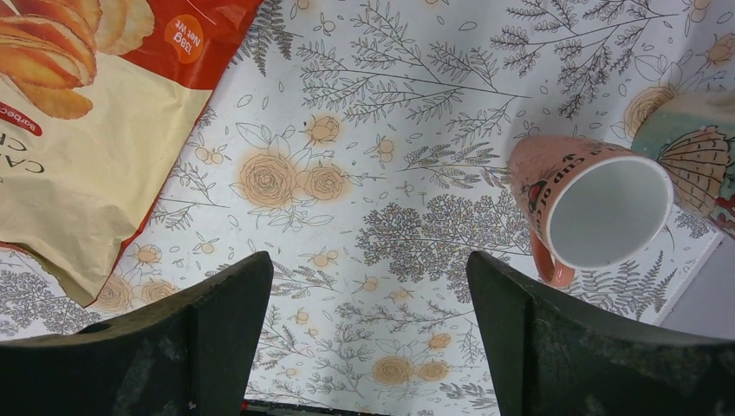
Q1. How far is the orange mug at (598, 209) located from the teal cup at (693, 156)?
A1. About 2.3 in.

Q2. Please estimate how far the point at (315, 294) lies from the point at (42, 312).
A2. About 9.0 in.

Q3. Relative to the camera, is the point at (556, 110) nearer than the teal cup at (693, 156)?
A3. No.

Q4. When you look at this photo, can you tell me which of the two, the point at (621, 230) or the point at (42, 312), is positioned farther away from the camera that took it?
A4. The point at (42, 312).

